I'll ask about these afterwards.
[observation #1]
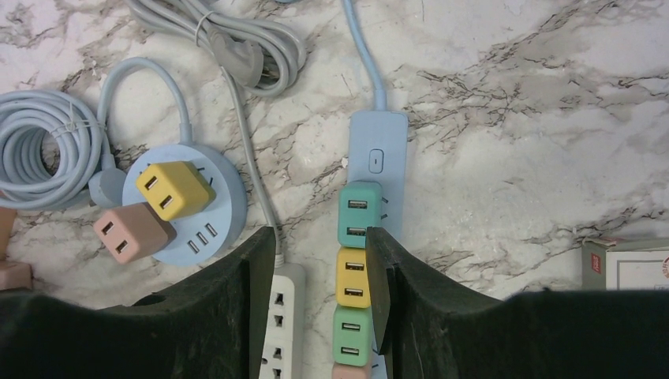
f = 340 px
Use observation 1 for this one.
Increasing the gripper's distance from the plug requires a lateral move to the right.
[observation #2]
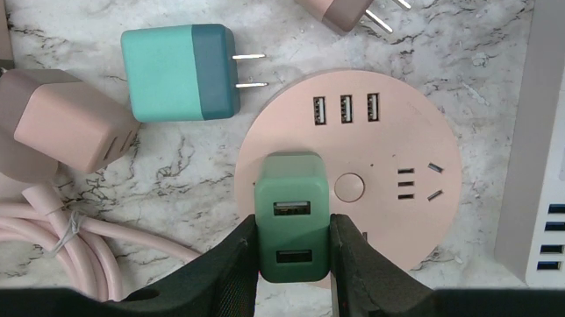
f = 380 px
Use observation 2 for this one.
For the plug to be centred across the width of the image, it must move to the right.
